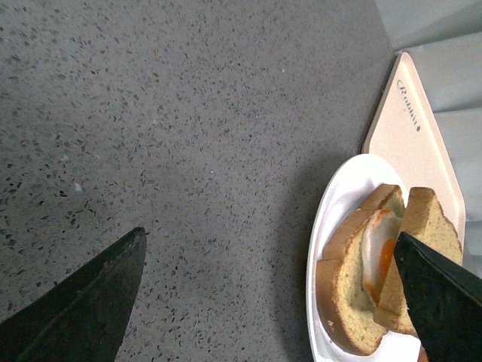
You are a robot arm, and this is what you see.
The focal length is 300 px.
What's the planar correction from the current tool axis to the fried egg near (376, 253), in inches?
You'd move 4.2 inches right and 4.3 inches down.
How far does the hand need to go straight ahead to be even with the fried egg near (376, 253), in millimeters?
Close to 116 millimeters.
